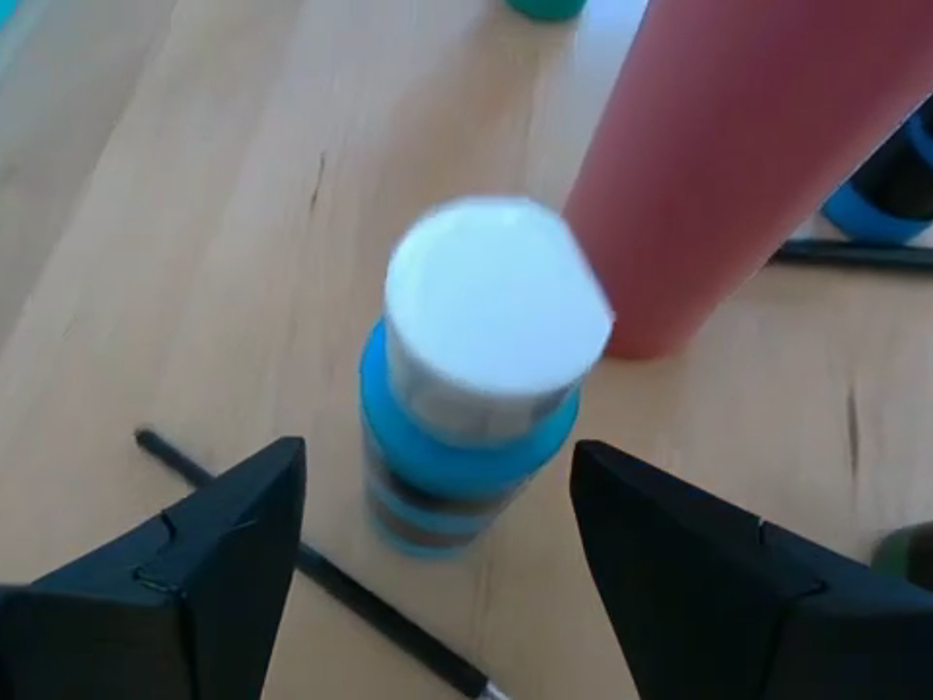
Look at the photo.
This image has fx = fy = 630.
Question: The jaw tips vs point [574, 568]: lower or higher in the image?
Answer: Higher

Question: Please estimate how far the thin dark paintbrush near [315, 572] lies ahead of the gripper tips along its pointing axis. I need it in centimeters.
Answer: 3cm

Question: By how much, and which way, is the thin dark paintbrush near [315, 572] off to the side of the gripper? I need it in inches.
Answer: Left 1in

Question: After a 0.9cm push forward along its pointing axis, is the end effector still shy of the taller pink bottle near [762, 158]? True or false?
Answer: True

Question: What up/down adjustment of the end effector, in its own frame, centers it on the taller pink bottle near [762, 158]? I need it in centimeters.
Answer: Up 5cm

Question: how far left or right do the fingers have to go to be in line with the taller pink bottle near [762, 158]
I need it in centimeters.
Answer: Right 6cm

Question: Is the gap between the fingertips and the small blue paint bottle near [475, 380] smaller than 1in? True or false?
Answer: False

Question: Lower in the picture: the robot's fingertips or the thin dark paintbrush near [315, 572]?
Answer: The thin dark paintbrush near [315, 572]

